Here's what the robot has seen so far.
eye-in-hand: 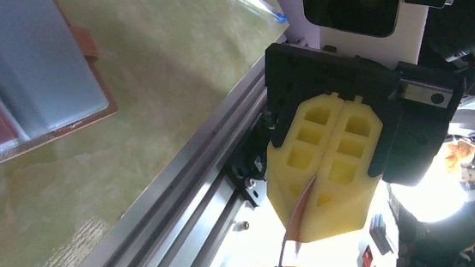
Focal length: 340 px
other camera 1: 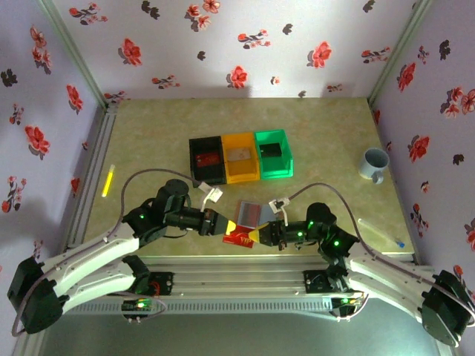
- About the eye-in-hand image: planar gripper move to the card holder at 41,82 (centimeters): left: 16 / up: 1
